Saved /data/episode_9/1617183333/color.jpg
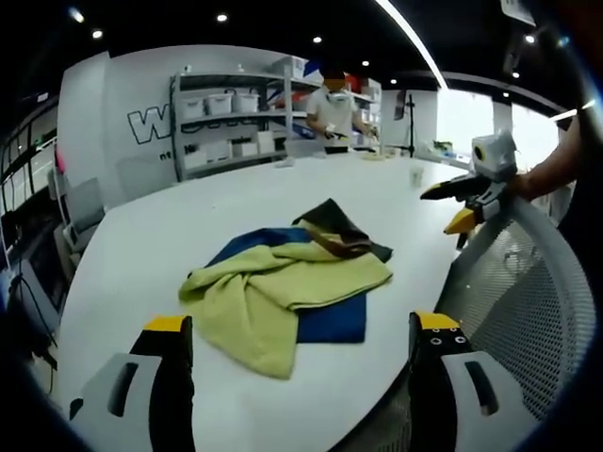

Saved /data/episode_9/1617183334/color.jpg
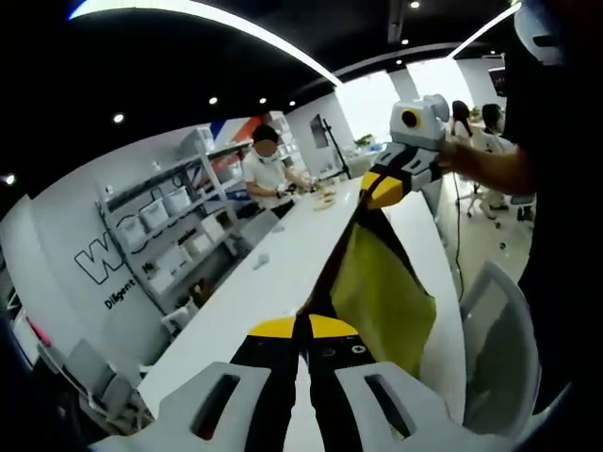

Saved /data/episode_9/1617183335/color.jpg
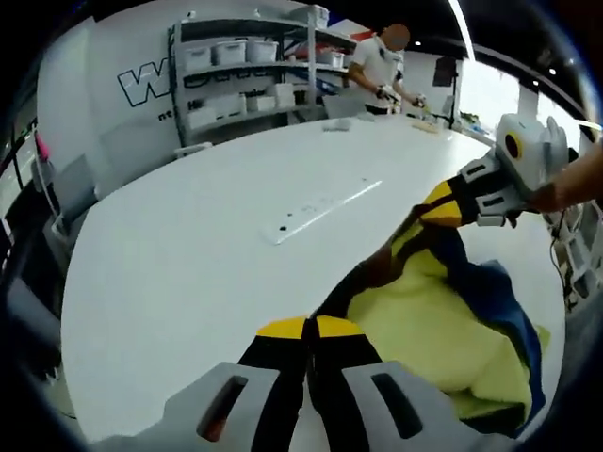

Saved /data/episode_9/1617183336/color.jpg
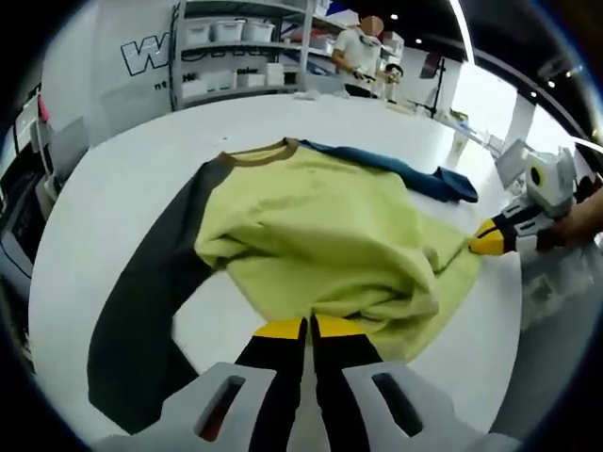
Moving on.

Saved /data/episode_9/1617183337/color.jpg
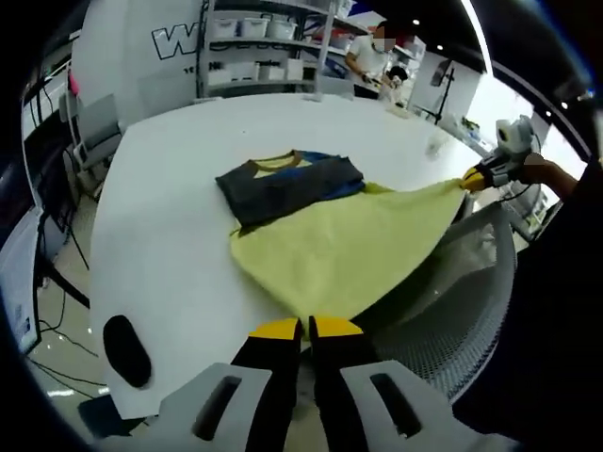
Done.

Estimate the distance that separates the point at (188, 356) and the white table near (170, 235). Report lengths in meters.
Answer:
Estimated: 0.20 m.
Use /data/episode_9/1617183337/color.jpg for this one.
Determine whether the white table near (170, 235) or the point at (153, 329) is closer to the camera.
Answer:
That would be the point at (153, 329).
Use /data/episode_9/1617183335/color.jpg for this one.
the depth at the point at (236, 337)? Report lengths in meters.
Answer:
Estimated at 0.17 m.
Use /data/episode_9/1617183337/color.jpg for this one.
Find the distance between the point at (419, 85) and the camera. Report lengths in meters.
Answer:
3.52 m or so.
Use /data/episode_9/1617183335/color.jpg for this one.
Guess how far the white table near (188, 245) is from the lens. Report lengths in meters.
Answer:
Estimated at 0.27 m.
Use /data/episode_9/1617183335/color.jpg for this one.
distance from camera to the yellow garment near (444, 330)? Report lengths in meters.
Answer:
Roughly 0.15 m.
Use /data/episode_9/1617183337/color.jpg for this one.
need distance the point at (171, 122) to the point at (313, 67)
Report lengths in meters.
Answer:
Straight line: 2.69 m.
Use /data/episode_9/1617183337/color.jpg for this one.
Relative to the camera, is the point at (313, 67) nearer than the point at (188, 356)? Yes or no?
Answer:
No.
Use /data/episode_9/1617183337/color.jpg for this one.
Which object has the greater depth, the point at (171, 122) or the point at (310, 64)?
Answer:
I'd go with the point at (310, 64).
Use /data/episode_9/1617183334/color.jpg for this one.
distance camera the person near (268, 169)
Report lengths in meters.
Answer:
I'd say 1.79 m.
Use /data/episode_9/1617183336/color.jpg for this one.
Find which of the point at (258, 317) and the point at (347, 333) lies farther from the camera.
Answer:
Farther: the point at (258, 317)
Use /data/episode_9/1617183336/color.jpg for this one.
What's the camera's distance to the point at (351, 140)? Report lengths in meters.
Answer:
Looks like 0.41 m.
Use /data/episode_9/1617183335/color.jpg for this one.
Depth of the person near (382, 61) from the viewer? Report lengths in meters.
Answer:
Roughly 1.04 m from the viewpoint.
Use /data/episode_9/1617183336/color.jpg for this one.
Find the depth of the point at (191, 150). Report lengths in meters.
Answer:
Looks like 0.32 m.
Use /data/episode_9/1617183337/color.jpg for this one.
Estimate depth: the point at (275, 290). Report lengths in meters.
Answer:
Looks like 0.23 m.
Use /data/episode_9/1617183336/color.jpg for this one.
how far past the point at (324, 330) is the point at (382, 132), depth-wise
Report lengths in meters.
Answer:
0.43 m, approximately.
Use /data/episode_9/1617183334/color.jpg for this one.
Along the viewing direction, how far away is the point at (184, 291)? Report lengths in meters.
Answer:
The point at (184, 291) sits about 2.21 m away.
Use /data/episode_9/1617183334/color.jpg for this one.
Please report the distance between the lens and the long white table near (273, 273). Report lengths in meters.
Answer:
Depth: 1.02 m.
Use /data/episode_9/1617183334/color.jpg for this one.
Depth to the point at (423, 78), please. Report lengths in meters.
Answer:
It's 3.56 m away.
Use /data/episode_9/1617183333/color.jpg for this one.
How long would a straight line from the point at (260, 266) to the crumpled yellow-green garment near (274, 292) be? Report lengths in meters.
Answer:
Just about 0.05 m.
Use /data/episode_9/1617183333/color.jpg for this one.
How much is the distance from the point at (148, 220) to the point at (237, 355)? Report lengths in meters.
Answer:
~0.57 m
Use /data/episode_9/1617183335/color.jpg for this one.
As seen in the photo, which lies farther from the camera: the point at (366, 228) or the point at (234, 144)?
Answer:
The point at (234, 144), it's more distant.
